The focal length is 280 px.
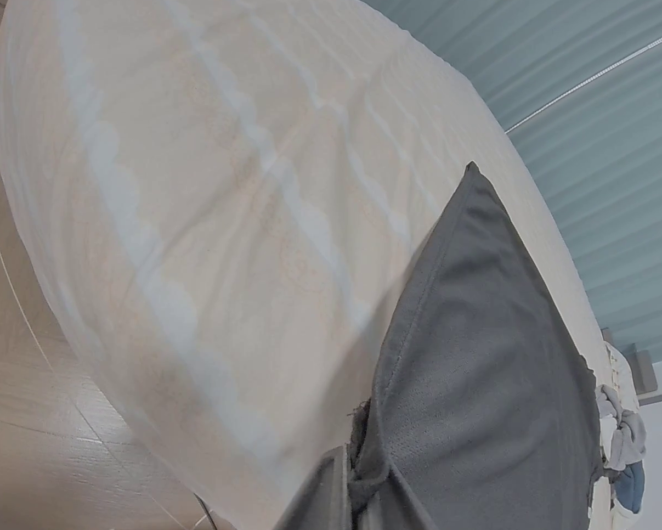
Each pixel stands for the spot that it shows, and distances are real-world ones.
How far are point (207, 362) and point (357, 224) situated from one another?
0.110m

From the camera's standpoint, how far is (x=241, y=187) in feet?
0.420

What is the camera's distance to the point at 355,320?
0.134 metres

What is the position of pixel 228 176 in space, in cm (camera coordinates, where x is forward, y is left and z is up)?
(12.6, 4.6, 4.1)

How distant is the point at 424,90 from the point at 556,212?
4.359 feet

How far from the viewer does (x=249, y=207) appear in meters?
0.126

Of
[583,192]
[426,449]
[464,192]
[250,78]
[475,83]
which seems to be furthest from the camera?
[475,83]

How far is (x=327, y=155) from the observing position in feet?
0.567

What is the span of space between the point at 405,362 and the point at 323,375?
0.049 m

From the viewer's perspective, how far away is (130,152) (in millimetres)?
105

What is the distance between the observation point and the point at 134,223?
0.323 ft

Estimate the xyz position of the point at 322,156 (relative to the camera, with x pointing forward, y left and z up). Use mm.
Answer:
(169, 6, 66)

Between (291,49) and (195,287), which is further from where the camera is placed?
(291,49)

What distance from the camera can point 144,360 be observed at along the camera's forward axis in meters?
0.094

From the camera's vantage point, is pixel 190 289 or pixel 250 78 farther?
pixel 250 78

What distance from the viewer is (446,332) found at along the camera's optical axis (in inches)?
6.68

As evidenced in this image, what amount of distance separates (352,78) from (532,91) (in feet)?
4.794

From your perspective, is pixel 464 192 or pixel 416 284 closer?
pixel 416 284

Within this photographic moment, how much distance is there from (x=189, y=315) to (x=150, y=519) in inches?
18.74

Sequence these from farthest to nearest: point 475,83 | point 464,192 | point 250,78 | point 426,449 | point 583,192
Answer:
point 475,83 > point 583,192 > point 464,192 > point 250,78 > point 426,449

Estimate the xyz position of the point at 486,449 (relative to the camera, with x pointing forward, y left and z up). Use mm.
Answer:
(150, -105, -123)

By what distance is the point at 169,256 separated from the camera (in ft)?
0.329

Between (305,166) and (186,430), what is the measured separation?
14.2cm
